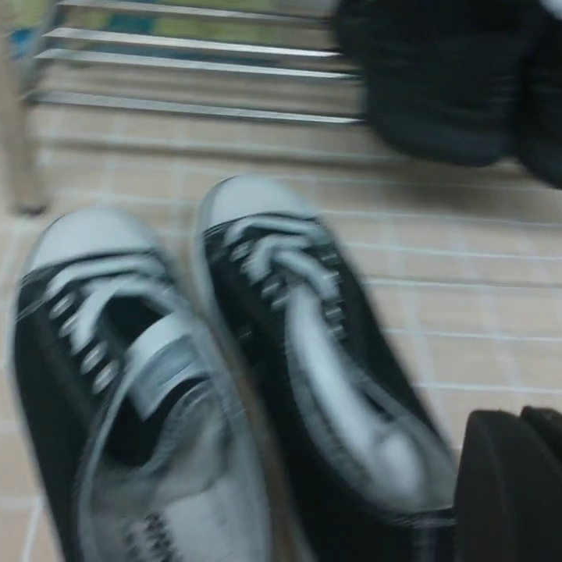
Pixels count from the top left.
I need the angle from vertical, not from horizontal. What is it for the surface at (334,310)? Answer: 52 deg.
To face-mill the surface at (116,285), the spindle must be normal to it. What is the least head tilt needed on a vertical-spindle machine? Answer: 19 deg.
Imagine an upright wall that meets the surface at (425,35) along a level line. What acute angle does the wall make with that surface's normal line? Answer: 74 deg.
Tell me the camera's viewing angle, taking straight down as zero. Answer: 49 deg.
